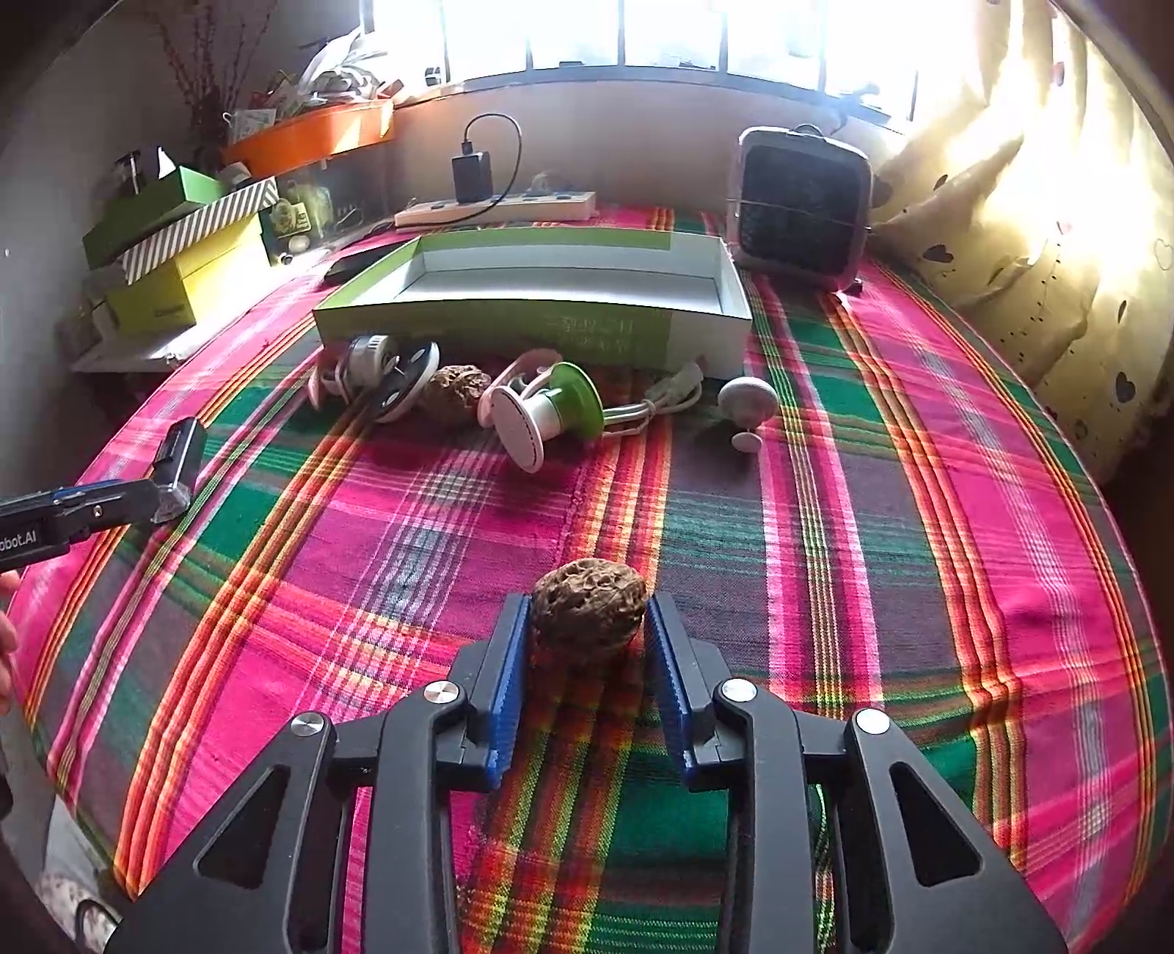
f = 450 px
The answer for where the small heater is vertically in the image relative to the white knob is up.
For the green-and-white spool versus the wrinkled brown walnut in the camera frame, the vertical direction is up.
Relative to the small heater @ (800, 206), the open green box @ (514, 323) is, in the camera's directions, 200 mm to the left, 138 mm down and 61 mm back.
Camera depth of the wrinkled brown walnut relative to the open green box @ (514, 323): closer.
